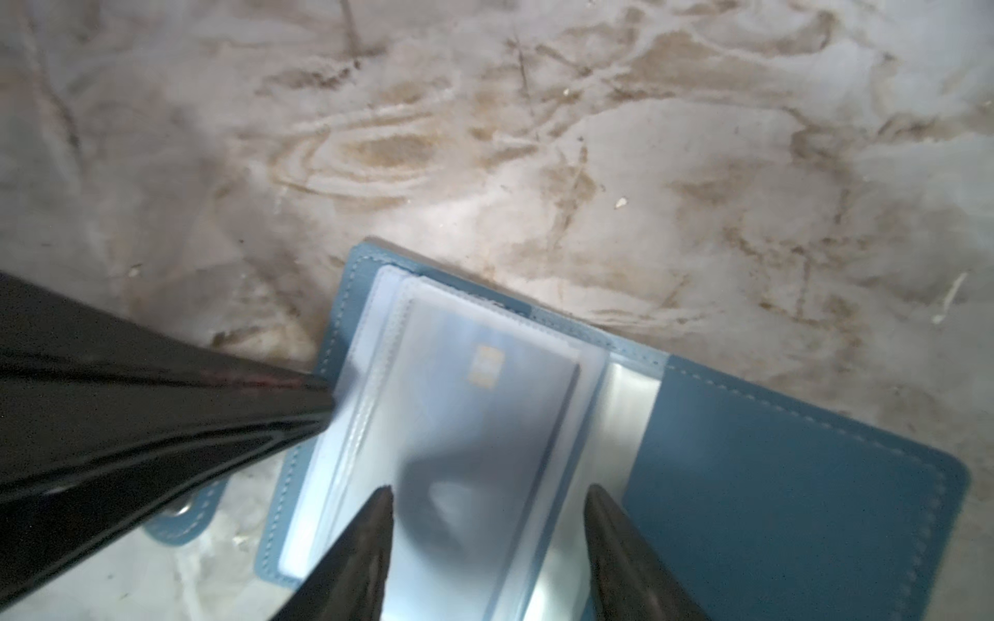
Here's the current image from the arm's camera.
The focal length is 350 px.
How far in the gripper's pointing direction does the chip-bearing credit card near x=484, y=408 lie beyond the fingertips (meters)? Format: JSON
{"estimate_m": 0.019}
